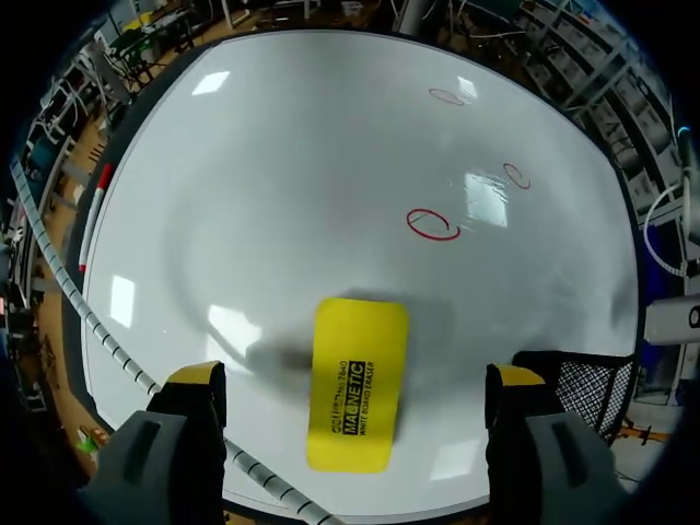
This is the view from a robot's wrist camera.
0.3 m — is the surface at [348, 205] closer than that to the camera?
Yes.
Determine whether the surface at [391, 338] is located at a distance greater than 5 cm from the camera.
Yes.
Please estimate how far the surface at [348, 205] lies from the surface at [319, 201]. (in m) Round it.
Estimated: 0.02 m.
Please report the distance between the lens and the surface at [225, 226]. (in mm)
That's 145 mm.
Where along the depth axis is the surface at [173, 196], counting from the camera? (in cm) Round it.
I'd estimate 15 cm.
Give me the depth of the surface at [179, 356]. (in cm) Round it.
Maybe 13 cm.
